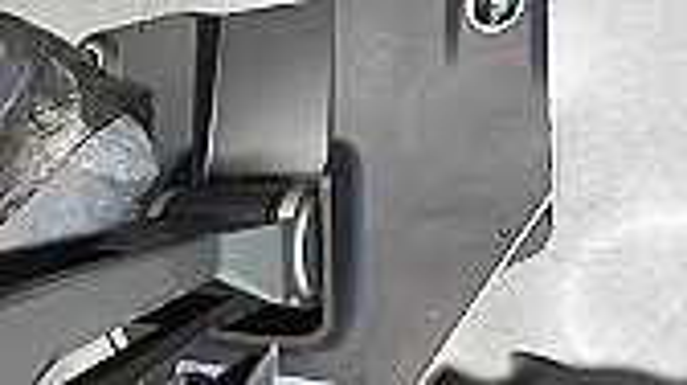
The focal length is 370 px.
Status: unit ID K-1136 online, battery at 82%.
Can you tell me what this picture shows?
It shows a close view of dark grey and black mechanical parts with a round green and white badge at the top, some shiny crinkled material on the left, and a pale speckled surface behind.

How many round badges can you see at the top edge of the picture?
Just one.

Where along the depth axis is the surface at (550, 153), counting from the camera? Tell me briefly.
0.300 meters or so.

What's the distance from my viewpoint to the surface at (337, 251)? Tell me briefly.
The depth is 0.383 meters.

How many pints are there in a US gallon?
There are eight pints in a US gallon.

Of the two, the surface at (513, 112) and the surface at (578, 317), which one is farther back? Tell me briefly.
My answer is the surface at (578, 317).

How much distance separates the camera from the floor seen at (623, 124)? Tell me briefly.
That's 0.585 meters.

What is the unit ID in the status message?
The unit ID is K-1136.

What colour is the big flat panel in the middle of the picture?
It is dark grey.

